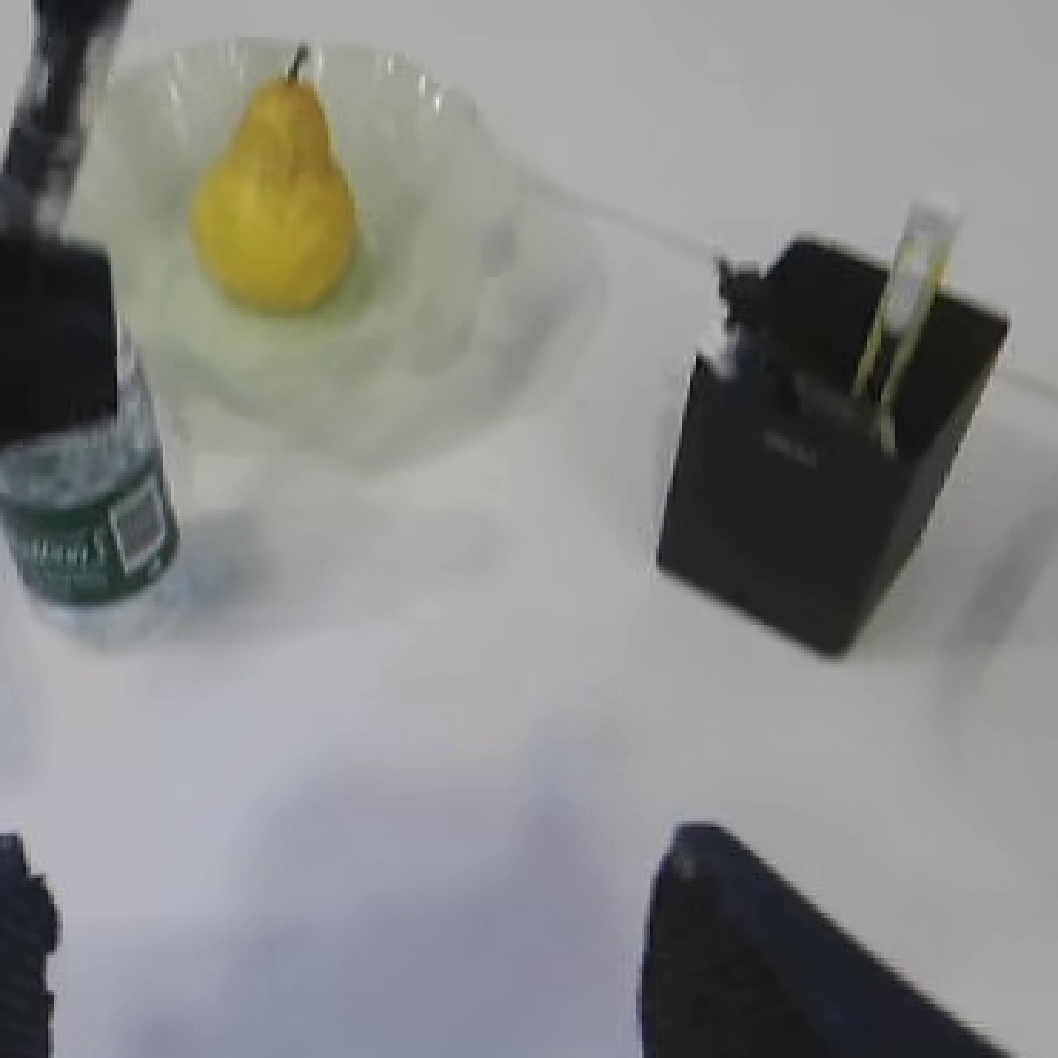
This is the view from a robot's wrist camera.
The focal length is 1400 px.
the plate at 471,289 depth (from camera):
62.4 cm.
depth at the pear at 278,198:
58.2 cm.
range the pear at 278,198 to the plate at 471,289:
9.9 cm.
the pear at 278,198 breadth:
6.8 cm.
